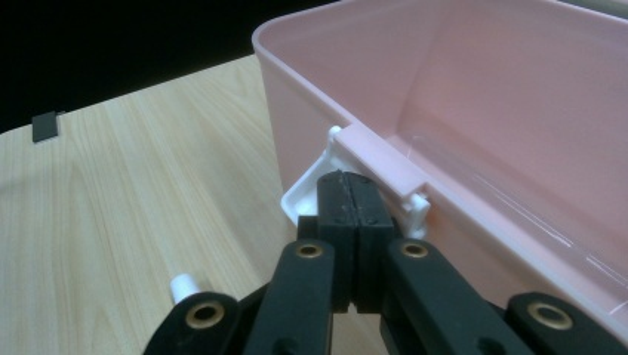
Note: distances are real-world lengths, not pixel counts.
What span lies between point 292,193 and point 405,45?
0.600 ft

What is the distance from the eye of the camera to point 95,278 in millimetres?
207

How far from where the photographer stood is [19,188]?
0.260 metres

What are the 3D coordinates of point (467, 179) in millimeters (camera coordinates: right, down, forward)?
(123, 2, 258)

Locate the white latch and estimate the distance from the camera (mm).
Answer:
[308, 194], 100 mm

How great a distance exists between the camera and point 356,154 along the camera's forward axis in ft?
0.301

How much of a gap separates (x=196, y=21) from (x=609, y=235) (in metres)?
0.482

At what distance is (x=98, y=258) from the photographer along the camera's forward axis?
21.7 centimetres

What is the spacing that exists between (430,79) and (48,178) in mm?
327

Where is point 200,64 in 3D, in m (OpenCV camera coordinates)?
(-0.158, -0.158, 0.449)

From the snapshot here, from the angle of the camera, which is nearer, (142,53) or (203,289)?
(203,289)

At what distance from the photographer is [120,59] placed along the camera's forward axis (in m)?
0.408

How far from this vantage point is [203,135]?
301mm

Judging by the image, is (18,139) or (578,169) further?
(18,139)

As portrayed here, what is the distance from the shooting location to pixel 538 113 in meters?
0.208

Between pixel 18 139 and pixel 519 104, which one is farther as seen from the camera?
pixel 18 139

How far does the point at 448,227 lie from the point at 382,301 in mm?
32

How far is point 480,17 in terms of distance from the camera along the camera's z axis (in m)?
0.211
